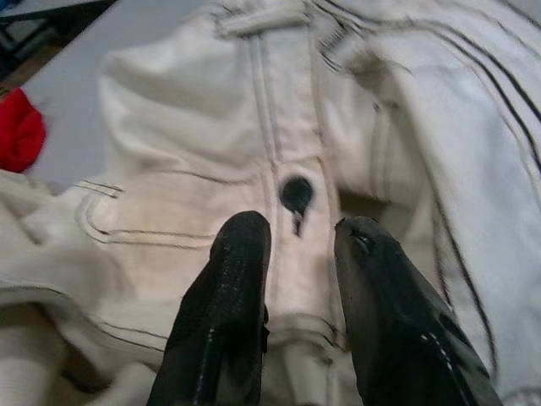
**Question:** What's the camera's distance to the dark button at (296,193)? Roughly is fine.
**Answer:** about 5 inches

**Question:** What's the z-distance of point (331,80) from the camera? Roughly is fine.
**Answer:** about 6 inches

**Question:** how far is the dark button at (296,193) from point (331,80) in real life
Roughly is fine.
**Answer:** about 2 inches

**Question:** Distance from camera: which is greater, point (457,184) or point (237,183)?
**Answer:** point (237,183)

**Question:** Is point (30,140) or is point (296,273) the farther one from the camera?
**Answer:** point (30,140)

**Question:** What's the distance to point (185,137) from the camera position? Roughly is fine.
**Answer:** about 7 inches

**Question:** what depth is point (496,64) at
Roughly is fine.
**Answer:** about 5 inches

